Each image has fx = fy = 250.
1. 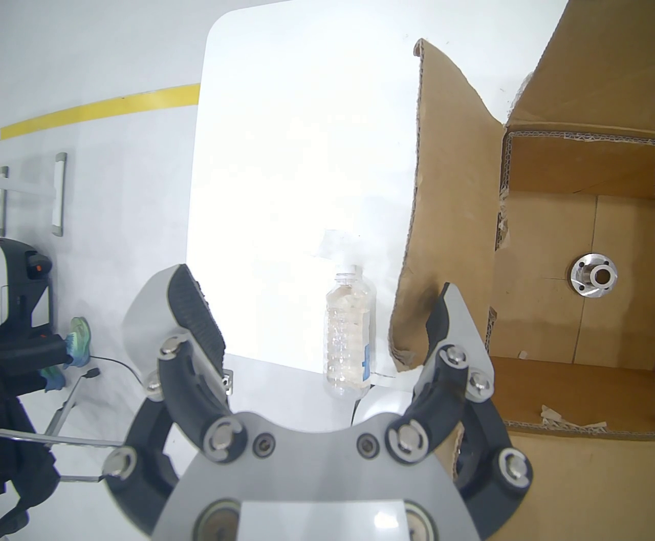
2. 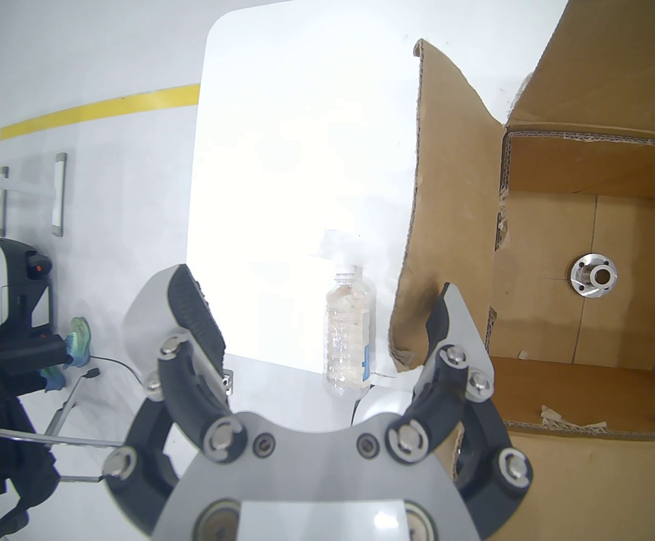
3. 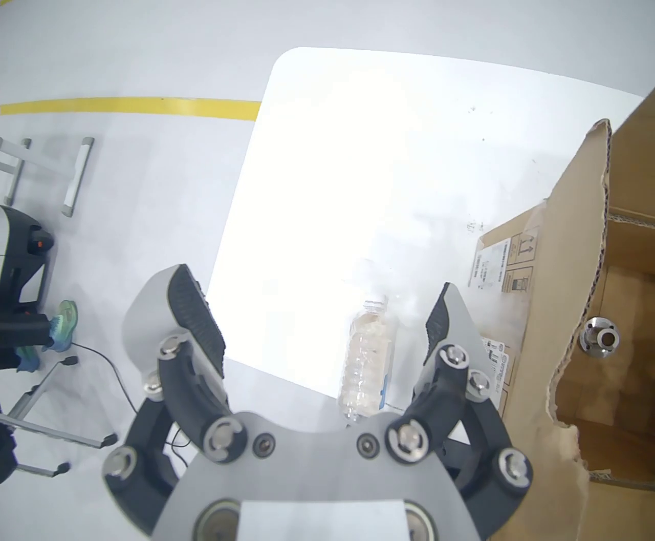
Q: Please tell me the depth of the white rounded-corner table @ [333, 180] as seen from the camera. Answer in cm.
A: 41.5
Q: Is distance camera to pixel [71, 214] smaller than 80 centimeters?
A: No
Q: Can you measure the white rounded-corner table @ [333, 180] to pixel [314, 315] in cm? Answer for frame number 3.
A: 22.9
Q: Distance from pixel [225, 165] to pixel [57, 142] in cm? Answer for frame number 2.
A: 177.1
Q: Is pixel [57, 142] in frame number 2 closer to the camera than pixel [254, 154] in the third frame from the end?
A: No
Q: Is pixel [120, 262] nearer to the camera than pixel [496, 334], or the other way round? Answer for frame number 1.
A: pixel [496, 334]
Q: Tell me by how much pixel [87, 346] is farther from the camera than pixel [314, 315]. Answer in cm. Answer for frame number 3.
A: 82.4
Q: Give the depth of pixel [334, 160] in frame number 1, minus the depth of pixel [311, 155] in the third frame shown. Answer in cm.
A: -6.0
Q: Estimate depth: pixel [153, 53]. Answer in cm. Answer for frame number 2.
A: 113.9
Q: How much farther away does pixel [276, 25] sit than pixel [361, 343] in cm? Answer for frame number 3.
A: 81.7
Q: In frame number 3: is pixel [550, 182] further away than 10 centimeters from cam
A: Yes
